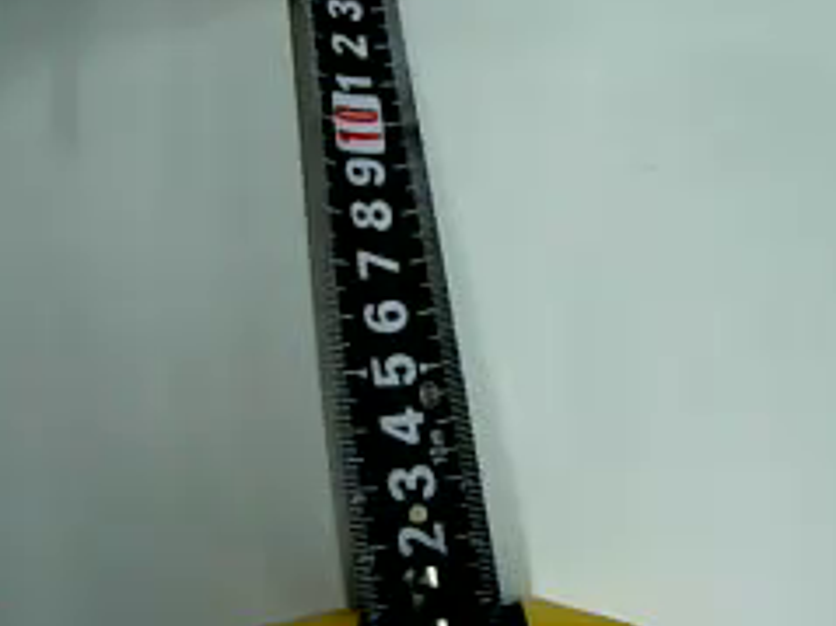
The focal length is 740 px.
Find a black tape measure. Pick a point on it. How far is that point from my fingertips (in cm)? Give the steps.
Where the fingertips would meet: pixel (464, 580), depth: about 12.5 cm
Black tape measure: pixel (400, 417), depth: about 11.8 cm
Ahead = object depth - fingertip depth = 11.8 - 12.5 = -0.7 cm
Right of the fingertips: about -1.1 cm
Down from the fingertips: about -3.3 cm
Total distance = sqrt(ahead^2 + right^2 + down^2) = sqrt((-0.7)^2 + (-1.1)^2 + (-3.3)^2) = 3.5 cm
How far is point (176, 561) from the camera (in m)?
0.132
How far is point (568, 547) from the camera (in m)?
0.131
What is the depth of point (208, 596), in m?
0.130
